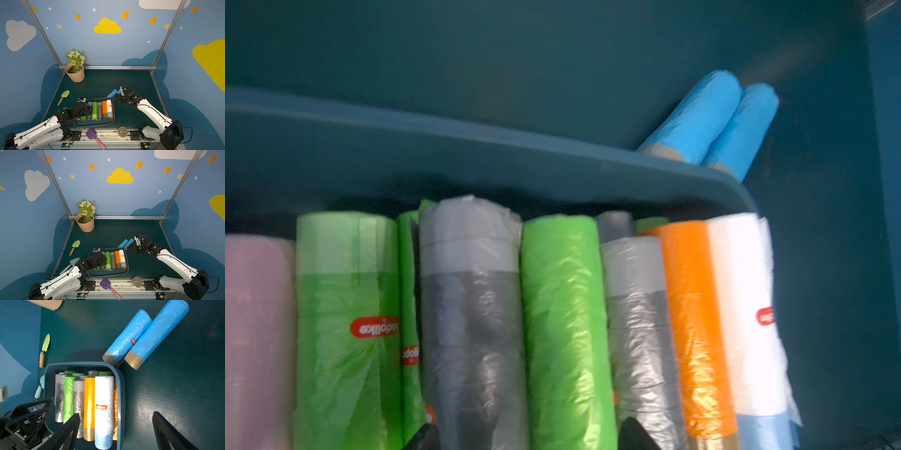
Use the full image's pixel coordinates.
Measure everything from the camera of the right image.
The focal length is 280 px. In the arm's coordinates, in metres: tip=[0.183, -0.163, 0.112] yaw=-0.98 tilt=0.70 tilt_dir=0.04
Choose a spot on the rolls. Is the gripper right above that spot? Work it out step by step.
Rolls: at (564, 327)
Spot straight below the gripper: (503, 402)
Gap right in the image ~ 0.027 m
Gap up in the image ~ 0.028 m
Image right, in the arm's axes = (cos(yaw), sin(yaw)) = (cos(-0.98), sin(-0.98)) = (0.557, -0.830)
Image up, in the arm's axes = (-sin(yaw), cos(yaw)) = (0.830, 0.557)
Move = gap right * image right + gap up * image up = 0.027 * (0.557, -0.830) + 0.028 * (0.830, 0.557) = (0.038, -0.007) m
Target = tip + move = (0.183, -0.163) + (0.038, -0.007) = (0.221, -0.170) m
Distance to move = sqrt(0.038**2 + (-0.007)**2) = 0.039 m
Lined up (within 0.02 m)? 0.039 >= 0.02, so no
